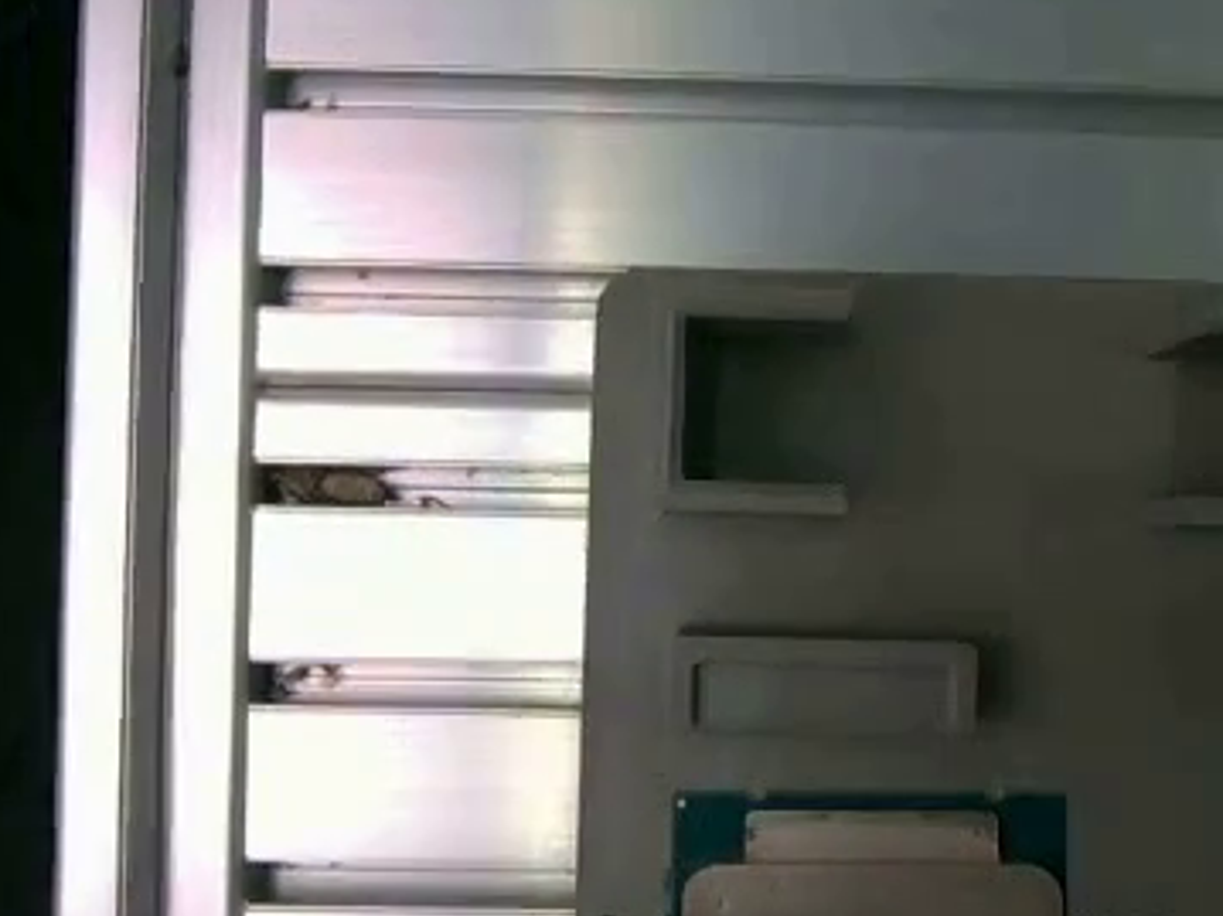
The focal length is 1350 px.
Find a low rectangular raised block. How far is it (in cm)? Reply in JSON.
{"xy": [829, 689], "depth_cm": 25.3}
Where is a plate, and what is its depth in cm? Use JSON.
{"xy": [1064, 689], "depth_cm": 26.7}
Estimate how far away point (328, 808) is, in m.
0.268
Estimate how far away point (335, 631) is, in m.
0.269
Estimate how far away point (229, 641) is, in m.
0.268
